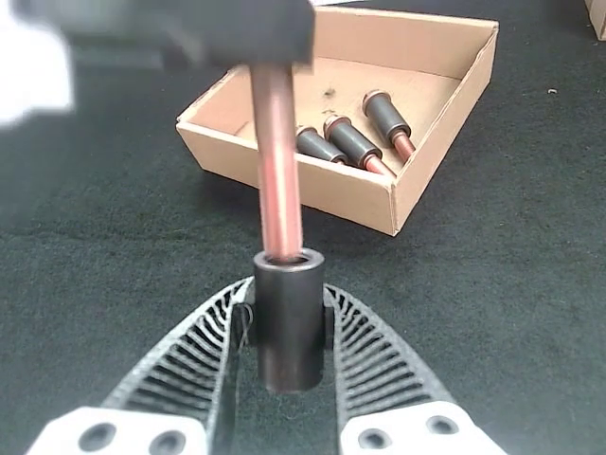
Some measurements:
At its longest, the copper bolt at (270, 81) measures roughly 4.9 cm.
